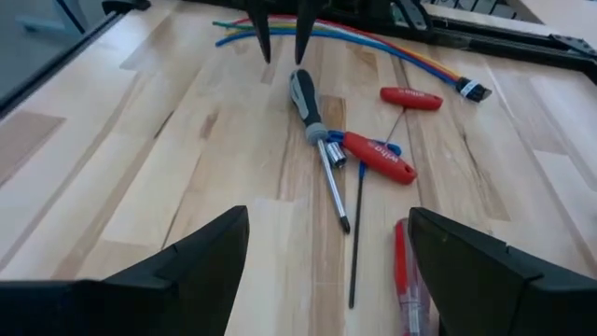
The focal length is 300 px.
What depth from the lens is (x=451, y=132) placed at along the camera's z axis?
350 millimetres

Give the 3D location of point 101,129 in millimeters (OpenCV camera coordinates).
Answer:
(-191, -38, 282)

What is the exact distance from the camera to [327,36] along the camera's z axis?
45.7 cm

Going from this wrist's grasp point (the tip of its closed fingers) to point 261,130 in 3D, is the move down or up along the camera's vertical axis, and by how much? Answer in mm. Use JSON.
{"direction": "up", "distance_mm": 59}

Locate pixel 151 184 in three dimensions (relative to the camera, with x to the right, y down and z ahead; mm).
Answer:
(-127, 12, 251)

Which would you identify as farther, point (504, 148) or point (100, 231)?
point (504, 148)

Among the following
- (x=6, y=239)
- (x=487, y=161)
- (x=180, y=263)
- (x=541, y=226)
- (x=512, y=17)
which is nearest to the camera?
(x=180, y=263)

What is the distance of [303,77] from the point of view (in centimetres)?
33.4

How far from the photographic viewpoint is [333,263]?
23.3 centimetres

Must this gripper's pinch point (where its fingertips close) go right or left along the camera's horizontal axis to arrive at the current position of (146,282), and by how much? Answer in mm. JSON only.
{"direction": "left", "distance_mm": 40}

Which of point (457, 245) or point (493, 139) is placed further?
point (493, 139)

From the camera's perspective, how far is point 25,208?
0.223m

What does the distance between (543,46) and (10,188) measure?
0.746 m

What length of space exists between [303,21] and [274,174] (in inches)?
5.65

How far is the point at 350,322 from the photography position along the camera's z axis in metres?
0.211

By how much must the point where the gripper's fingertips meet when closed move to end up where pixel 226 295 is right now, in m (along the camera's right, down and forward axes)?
(-0.032, 0.017, -0.025)

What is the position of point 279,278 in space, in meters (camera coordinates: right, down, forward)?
(-0.017, 0.080, 0.221)

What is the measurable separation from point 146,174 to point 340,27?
37.0 centimetres

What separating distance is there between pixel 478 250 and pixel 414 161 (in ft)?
0.827

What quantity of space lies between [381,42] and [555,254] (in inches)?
13.84

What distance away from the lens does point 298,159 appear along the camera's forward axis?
11.45 inches

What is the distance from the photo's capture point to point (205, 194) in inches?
9.94

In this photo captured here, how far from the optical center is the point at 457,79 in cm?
41.1

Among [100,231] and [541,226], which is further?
[541,226]

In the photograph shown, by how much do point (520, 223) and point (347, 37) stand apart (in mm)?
338

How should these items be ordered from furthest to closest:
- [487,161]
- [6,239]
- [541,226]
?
[487,161], [541,226], [6,239]

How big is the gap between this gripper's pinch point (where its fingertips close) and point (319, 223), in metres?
0.145
